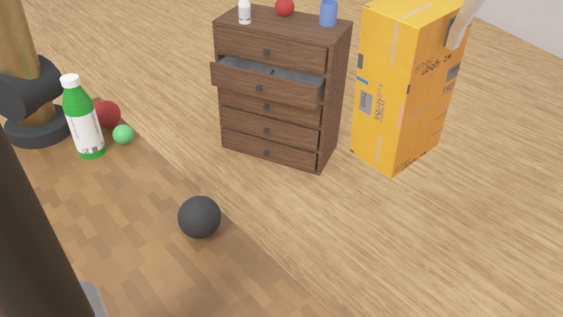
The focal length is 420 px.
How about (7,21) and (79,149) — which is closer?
(7,21)

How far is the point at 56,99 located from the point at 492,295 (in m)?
2.397

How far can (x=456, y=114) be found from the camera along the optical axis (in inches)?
95.43

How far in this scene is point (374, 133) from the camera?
0.454 meters

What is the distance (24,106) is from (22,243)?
1.990 feet

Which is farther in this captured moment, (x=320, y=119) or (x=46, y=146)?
(x=320, y=119)

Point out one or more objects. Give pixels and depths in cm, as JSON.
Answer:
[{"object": "box", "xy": [403, 80], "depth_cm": 38.7}, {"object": "ball", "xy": [123, 134], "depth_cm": 82.4}, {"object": "bottle", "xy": [81, 118], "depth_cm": 75.5}]

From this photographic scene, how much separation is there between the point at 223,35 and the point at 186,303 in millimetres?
1354

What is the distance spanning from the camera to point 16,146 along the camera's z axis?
32.63 inches

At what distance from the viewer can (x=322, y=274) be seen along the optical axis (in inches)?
60.37

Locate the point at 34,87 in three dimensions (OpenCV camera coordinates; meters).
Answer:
(-0.455, -0.132, 0.779)

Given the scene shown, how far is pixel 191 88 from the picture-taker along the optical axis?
2582 mm

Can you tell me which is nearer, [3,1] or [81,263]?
[81,263]

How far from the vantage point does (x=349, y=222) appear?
173.9 centimetres

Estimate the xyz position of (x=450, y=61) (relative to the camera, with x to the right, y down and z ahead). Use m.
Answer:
(0.166, -0.095, 0.414)

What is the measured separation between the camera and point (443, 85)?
17.03 inches

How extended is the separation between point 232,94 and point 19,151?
113.4 cm

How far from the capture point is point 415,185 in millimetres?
1928
